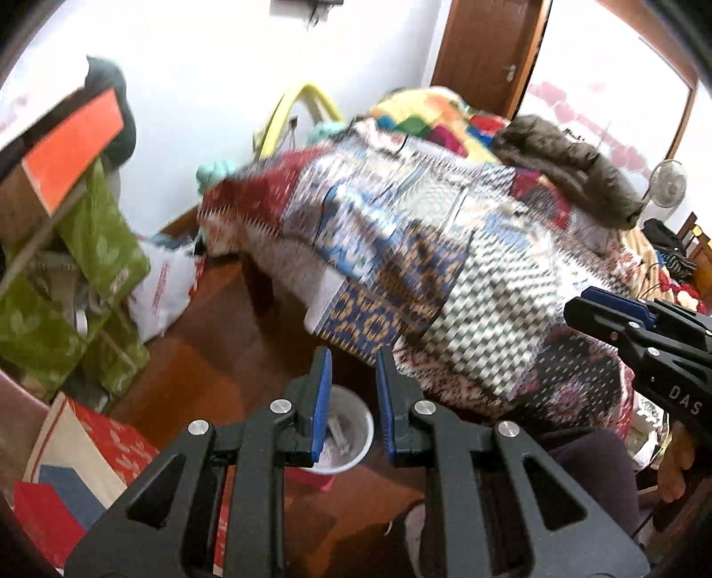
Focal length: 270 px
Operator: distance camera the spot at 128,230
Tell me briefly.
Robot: Around 40.4 centimeters.
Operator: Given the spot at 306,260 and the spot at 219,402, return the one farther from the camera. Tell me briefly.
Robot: Looks like the spot at 219,402.
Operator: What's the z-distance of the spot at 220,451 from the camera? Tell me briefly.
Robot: The spot at 220,451 sits about 5.9 centimeters away.
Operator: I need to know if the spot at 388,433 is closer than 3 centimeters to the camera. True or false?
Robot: false
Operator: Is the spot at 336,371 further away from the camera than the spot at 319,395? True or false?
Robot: true
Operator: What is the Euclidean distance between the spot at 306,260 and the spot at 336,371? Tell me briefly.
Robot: Approximately 41.2 centimeters.
